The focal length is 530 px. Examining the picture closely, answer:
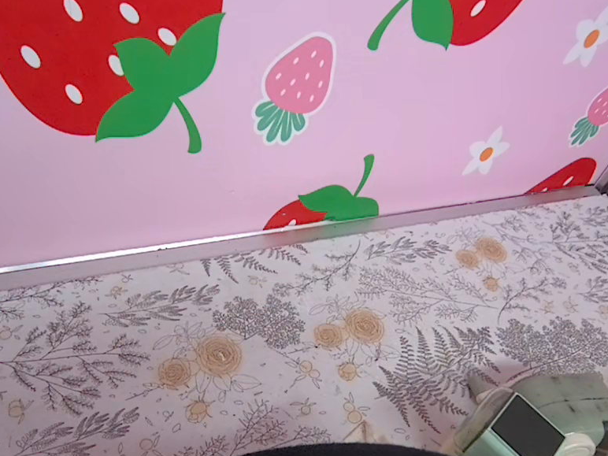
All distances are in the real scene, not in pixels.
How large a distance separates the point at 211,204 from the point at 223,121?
0.257 feet

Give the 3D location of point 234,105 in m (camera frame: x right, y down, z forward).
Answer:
(-0.058, -0.091, 0.469)

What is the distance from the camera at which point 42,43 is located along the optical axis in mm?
383

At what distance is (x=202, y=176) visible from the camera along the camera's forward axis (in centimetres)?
49.3

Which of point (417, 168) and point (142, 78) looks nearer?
point (142, 78)

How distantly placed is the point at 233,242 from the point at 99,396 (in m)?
0.201

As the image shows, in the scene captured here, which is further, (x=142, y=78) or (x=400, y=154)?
(x=400, y=154)

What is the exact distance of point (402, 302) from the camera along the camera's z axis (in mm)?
527

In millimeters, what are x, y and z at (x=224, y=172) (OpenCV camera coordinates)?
(-73, -43, 501)

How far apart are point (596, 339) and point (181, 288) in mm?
429

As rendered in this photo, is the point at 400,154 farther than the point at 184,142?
Yes

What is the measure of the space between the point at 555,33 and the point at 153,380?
49.6 cm

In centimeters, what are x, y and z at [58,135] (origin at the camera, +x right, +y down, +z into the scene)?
(-18.5, -6.1, 42.2)

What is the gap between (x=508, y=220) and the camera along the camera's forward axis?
656 mm

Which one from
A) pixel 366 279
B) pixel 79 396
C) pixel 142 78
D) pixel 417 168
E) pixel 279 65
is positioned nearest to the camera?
pixel 79 396

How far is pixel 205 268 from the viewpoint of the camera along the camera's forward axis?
512mm

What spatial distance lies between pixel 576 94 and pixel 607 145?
134 mm

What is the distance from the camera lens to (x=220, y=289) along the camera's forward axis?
49.6 cm

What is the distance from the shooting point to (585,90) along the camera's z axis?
25.09 inches

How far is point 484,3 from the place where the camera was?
51.1cm

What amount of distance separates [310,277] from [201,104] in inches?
7.09

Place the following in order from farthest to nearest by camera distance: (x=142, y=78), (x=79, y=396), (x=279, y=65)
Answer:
(x=279, y=65)
(x=142, y=78)
(x=79, y=396)

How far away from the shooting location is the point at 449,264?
0.581m
